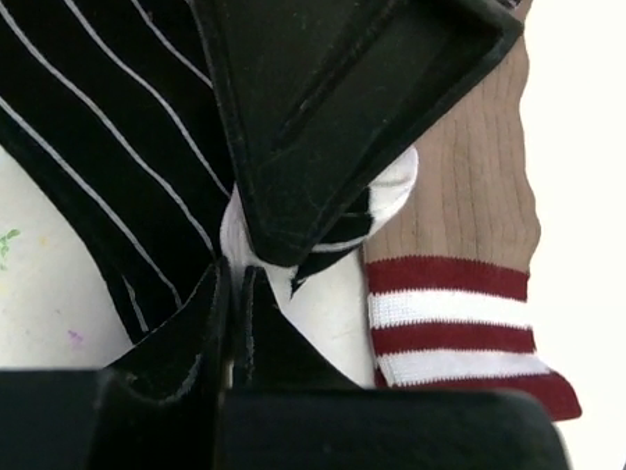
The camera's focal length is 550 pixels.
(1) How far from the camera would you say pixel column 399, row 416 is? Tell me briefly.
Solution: About 3.3 centimeters from the camera.
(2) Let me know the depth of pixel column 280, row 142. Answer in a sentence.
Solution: The depth is 11.9 centimeters.
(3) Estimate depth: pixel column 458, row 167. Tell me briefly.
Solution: Somewhere near 20.3 centimeters.
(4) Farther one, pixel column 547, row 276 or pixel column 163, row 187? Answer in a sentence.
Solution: Pixel column 547, row 276 is further.
